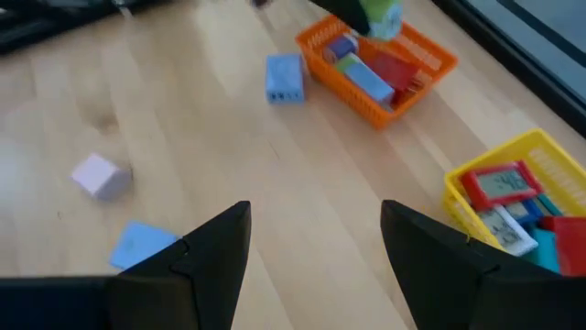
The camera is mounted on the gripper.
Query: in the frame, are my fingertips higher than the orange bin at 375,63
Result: No
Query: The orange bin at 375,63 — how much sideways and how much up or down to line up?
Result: 9.2 cm right / 4.2 cm up
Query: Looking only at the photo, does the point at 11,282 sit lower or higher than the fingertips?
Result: Lower
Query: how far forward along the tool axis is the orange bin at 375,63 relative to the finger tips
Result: Approx. 28.9 cm
